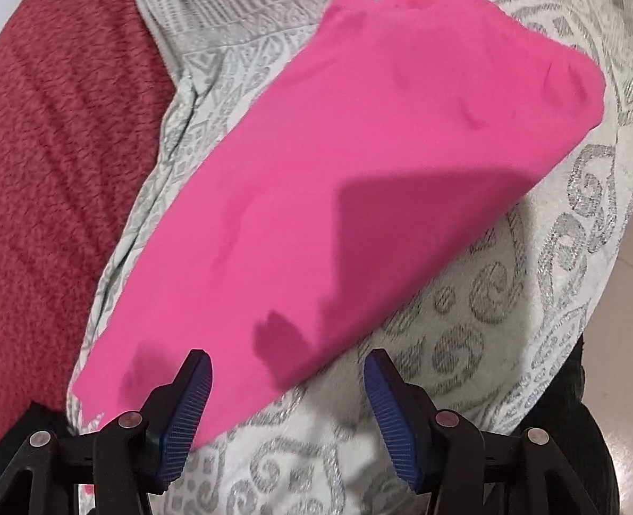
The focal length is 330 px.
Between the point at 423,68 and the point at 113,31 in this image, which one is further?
the point at 113,31

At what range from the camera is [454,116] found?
132 millimetres

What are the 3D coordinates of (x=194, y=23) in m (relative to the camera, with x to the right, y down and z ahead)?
(-0.183, -0.376, 0.399)

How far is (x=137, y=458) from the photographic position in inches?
2.35

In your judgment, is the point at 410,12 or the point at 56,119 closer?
the point at 410,12

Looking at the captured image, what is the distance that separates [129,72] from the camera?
433 millimetres

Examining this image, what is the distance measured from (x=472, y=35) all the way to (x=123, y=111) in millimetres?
539

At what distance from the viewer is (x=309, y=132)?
195 mm

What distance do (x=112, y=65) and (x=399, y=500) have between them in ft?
2.143

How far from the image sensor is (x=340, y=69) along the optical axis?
0.195m

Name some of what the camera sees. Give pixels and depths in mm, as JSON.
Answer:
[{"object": "pants", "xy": [339, 194], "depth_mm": 162}]

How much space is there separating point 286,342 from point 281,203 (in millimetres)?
80

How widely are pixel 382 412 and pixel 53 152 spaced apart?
60.2 cm

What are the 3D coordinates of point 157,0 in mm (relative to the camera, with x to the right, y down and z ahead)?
(-245, -424, 365)

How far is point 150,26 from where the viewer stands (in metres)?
0.413

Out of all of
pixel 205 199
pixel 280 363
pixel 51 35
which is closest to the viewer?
pixel 280 363

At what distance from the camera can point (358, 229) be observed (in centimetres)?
15.1

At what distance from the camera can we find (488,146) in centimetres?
11.8
